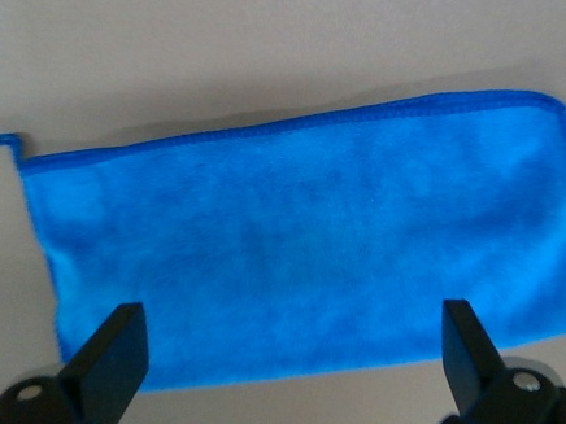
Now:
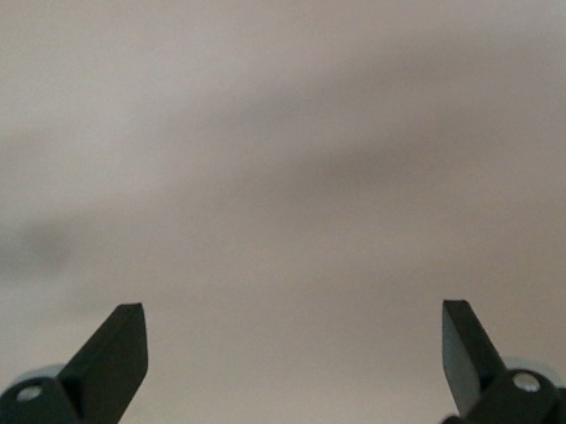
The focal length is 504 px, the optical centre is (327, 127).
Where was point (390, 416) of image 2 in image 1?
out of view
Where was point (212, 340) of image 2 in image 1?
out of view
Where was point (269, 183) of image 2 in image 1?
out of view
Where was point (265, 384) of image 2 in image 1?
out of view
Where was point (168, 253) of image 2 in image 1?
out of view
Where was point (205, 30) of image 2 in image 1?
out of view
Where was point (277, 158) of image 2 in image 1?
out of view
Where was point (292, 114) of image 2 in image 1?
out of view
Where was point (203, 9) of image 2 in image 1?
out of view
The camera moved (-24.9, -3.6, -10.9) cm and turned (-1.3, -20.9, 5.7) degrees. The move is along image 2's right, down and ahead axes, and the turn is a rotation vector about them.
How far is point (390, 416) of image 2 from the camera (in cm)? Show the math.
Match in image 1: out of view, so can't triangulate
Depth ≈ 46.1 cm
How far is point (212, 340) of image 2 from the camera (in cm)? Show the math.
Match in image 1: out of view, so can't triangulate
Depth ≈ 51.4 cm
